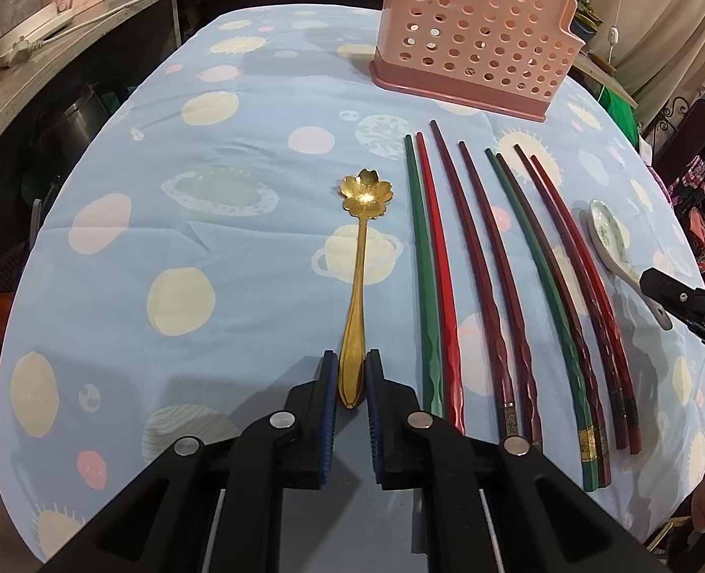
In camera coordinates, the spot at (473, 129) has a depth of 217 millimetres.
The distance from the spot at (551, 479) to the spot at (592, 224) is 219 millimetres.
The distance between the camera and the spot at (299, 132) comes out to 187 millimetres.
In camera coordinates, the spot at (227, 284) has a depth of 136 millimetres.
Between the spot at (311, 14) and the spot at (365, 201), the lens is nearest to the spot at (365, 201).
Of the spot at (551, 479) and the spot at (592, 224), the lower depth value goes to the spot at (551, 479).
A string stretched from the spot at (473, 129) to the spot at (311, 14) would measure 323 millimetres.
